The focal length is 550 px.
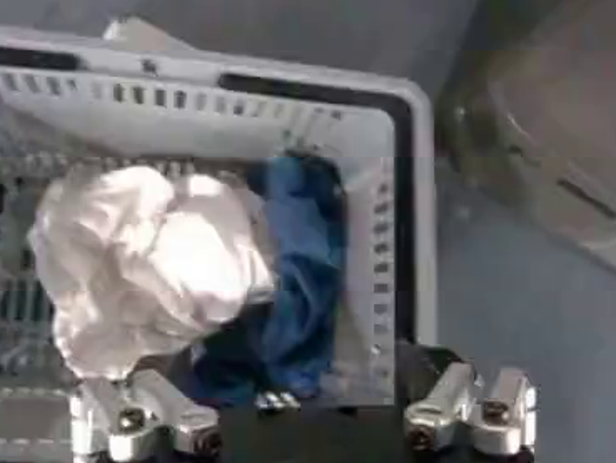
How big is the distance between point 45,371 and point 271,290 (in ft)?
0.887

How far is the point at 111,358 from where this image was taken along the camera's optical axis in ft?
1.705

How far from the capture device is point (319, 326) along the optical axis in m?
0.517

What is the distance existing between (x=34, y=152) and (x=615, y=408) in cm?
76.0

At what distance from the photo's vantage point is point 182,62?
42.1 cm

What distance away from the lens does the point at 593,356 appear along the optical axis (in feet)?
2.394

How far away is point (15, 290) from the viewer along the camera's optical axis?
0.581 meters

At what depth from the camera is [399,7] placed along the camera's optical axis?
0.770m

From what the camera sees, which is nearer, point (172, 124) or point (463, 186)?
point (172, 124)

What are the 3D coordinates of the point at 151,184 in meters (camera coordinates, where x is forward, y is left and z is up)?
(0.517, 0.150, 0.045)

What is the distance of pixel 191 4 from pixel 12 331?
0.452 meters

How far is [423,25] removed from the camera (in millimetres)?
773

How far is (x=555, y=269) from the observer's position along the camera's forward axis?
741 millimetres

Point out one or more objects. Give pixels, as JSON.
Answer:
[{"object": "grey laundry basket", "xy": [408, 184]}]

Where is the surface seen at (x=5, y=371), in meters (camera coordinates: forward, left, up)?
(0.566, 0.321, -0.149)

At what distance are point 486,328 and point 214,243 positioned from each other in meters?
0.387
